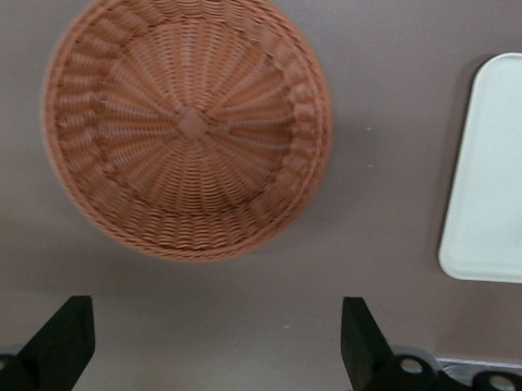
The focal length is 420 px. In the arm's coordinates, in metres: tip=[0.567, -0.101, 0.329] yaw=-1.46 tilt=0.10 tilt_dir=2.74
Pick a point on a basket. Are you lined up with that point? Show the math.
Basket: at (187, 110)
Spot straight below the gripper: (253, 144)
Offset right in the picture ≈ -0.070 m
Offset up in the picture ≈ 0.039 m
Picture right, in the arm's axes = (cos(yaw), sin(yaw)) = (cos(-1.46), sin(-1.46)) = (0.111, -0.994)
Picture up, in the arm's axes = (-sin(yaw), cos(yaw)) = (0.994, 0.111)
Move = offset right * picture right + offset up * picture up = -0.070 * (0.111, -0.994) + 0.039 * (0.994, 0.111) = (0.031, 0.074) m
Goal = tip + move = (0.567, -0.101) + (0.031, 0.074) = (0.598, -0.027) m
Length of the move = sqrt(0.031^2 + 0.074^2) = 0.080 m
Lined up (within 0.02 m)? 0.080 >= 0.02, so no
